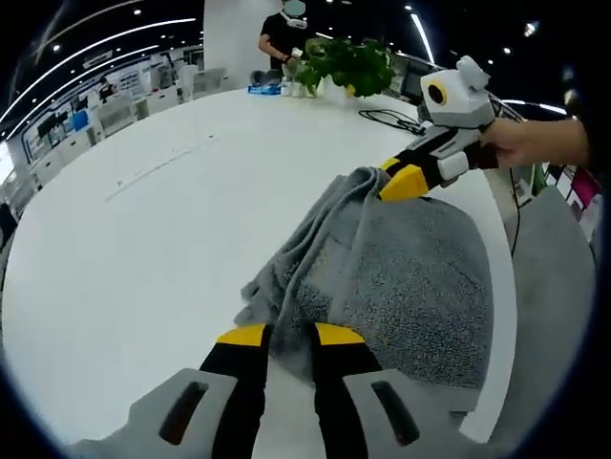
- greater camera distance (the spot at pixel (x=333, y=114), the spot at pixel (x=289, y=161)): the spot at pixel (x=333, y=114)
- the spot at pixel (x=430, y=282) distance to camera: 4.0 inches
- distance from camera to the spot at pixel (x=220, y=117): 17.8 inches
- the spot at pixel (x=149, y=125) distance from viewpoint: 18.5 inches
- sensor-to-spot at pixel (x=375, y=232) distance: 5.2 inches
- the spot at pixel (x=289, y=161) distance from the spot at pixel (x=220, y=117): 13.0 inches
- the spot at pixel (x=185, y=75) depth from viewpoint: 68.9 inches
- Euclidean the spot at pixel (x=430, y=282)–the spot at pixel (x=185, y=75): 122.4 inches
